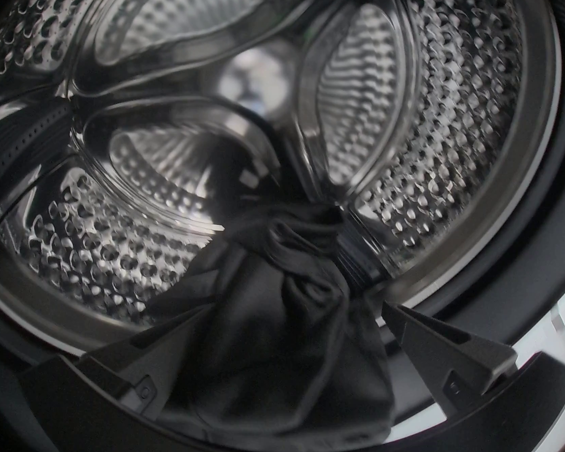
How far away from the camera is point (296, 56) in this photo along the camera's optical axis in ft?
0.45

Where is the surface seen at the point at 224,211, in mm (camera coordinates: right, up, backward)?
(-100, 25, -295)

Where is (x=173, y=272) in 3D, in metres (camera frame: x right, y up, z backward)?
(-0.155, -0.067, -0.228)

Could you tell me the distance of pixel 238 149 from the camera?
22.2 centimetres

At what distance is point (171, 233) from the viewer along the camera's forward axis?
26.0 centimetres

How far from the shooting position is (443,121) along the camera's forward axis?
162 mm

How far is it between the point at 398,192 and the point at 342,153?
0.11 metres

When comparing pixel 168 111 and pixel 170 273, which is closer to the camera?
pixel 168 111

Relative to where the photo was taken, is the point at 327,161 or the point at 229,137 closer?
the point at 229,137

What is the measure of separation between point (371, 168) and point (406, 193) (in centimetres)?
7.9

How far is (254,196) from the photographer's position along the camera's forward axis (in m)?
0.28

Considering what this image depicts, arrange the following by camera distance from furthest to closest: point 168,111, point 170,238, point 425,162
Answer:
point 170,238 > point 425,162 > point 168,111

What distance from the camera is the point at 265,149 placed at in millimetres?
225

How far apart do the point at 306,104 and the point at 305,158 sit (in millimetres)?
76

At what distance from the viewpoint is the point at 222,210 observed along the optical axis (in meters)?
0.29

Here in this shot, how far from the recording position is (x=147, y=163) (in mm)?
207

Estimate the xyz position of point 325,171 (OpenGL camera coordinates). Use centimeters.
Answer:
(7.0, 9.0, -27.4)

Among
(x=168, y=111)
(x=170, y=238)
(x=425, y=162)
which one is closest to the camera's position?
(x=168, y=111)

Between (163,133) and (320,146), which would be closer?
(163,133)

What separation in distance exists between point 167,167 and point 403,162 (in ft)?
1.17

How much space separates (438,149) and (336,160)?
0.16 metres

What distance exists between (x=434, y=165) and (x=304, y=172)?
195 millimetres

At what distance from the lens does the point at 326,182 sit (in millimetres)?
288
